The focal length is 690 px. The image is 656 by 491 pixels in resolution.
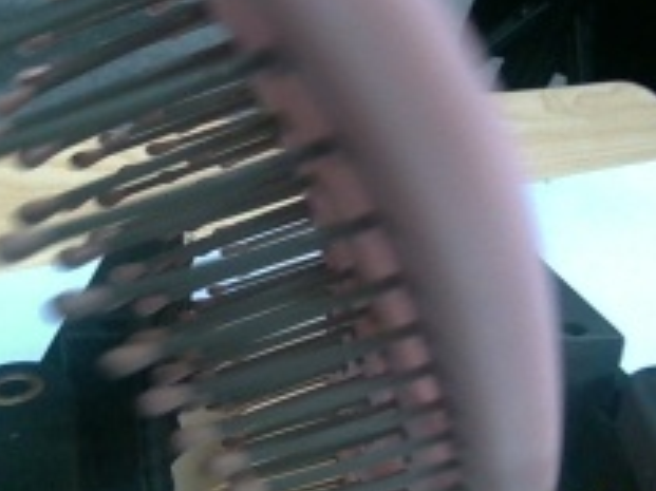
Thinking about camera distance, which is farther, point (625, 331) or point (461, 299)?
point (625, 331)

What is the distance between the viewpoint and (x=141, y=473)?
0.273 ft

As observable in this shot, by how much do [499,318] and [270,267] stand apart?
0.073 ft

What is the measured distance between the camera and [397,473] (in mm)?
76

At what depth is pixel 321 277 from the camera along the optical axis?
0.067 meters

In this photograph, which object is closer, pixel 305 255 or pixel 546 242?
pixel 305 255

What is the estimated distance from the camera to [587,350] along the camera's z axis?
8.6 cm

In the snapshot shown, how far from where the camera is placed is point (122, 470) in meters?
0.082

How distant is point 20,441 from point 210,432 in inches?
0.77

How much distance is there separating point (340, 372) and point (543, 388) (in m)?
0.020

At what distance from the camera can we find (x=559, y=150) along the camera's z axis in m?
0.443

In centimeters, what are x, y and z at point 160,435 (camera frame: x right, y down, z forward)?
(-2.1, 2.3, 8.2)

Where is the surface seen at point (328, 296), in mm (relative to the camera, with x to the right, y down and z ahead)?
(0, 5, 67)

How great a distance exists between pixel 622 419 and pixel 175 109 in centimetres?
5.9

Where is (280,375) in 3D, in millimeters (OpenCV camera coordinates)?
(-5, 13, 70)

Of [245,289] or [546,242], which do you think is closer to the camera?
[245,289]

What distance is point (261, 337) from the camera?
0.070m

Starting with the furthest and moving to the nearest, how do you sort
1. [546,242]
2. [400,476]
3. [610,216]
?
1. [610,216]
2. [546,242]
3. [400,476]

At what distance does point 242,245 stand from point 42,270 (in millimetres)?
208

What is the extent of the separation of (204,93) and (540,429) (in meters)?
0.047

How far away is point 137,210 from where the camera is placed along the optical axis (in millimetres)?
61

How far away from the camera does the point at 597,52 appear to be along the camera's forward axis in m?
1.226

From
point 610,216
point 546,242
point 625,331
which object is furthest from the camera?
point 610,216
